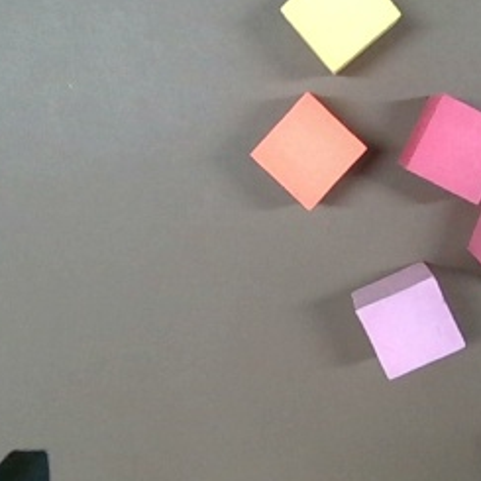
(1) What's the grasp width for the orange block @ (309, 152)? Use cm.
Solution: 5.8 cm.
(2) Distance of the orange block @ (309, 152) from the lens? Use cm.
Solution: 54.9 cm.
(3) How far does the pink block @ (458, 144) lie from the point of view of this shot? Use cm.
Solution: 54.7 cm.
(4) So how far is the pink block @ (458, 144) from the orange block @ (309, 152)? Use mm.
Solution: 107 mm.
